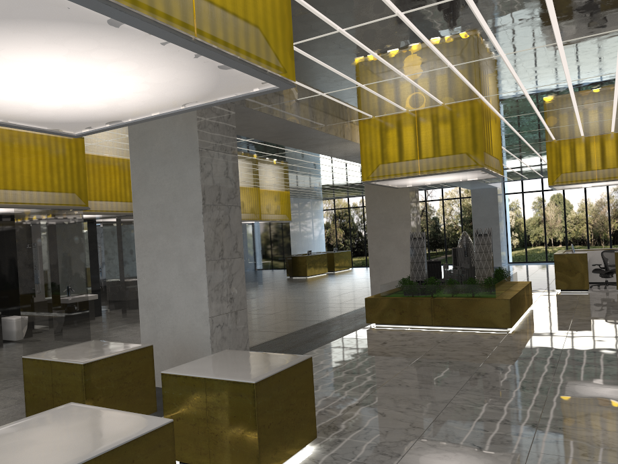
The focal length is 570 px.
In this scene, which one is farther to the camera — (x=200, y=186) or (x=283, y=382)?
(x=200, y=186)

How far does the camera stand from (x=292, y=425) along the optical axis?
693 cm

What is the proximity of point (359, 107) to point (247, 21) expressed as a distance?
1075 cm

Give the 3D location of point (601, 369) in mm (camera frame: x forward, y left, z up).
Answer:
(11870, -5077, -2488)

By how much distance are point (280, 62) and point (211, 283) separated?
18.0 feet

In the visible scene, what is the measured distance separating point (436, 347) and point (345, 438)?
267 inches

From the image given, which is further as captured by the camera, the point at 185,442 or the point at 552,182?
the point at 552,182

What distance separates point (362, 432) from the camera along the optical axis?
809cm

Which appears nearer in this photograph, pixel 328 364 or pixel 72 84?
pixel 72 84

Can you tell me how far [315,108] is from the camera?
1495cm

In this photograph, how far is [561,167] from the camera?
25536 millimetres

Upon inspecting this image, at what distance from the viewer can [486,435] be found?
809 cm

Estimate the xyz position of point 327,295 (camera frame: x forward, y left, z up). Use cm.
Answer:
(2733, -78, -291)

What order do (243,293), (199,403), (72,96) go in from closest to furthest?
(72,96) < (199,403) < (243,293)

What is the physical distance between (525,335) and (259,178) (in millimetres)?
17059

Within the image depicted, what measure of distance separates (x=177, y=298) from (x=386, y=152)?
28.4ft

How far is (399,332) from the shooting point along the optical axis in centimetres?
1642

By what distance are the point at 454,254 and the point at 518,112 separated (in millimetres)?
4636

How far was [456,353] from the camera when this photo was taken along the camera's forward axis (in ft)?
44.2

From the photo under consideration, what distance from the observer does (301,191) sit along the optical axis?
4062cm

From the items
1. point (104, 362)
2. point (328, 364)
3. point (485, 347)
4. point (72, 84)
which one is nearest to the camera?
point (72, 84)

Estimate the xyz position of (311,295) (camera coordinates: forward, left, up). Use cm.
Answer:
(2764, -3, -296)

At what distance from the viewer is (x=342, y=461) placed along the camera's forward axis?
7016 millimetres
